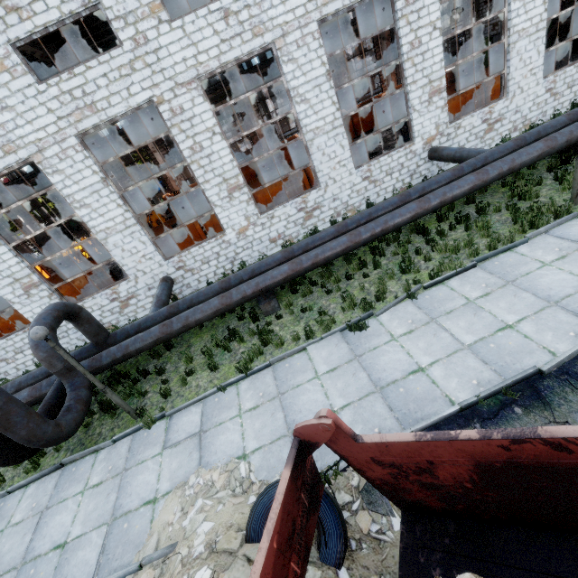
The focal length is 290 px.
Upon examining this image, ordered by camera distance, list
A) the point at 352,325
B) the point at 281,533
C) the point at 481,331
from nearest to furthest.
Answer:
the point at 281,533
the point at 481,331
the point at 352,325

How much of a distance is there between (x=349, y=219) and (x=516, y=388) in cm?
662

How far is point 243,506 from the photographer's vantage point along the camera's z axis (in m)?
4.84

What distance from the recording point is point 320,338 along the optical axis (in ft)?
24.6

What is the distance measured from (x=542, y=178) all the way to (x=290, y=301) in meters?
9.16

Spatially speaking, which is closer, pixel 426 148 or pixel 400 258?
pixel 400 258

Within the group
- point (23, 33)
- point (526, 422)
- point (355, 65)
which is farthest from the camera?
point (355, 65)

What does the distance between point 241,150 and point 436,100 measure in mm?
38266

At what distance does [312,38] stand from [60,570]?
1546 centimetres

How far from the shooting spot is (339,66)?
84.2 feet

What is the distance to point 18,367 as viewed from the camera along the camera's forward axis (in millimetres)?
12906

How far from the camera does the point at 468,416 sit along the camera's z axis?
16.0ft

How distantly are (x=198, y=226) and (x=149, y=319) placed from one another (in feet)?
21.4

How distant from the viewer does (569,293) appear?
5.97m

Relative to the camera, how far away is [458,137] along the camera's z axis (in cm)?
1278

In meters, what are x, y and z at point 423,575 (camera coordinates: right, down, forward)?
(1.21, 2.59, 2.61)

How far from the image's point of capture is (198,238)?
49.2 ft

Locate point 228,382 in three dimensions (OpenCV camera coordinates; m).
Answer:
(-1.58, 2.43, 7.50)

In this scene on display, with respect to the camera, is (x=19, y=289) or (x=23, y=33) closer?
(x=23, y=33)

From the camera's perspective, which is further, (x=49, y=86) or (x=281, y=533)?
(x=49, y=86)

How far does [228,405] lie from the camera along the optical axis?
23.2 feet

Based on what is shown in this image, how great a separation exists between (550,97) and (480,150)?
6.50 meters

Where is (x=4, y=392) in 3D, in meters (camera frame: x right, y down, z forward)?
(-5.80, 2.11, 5.89)
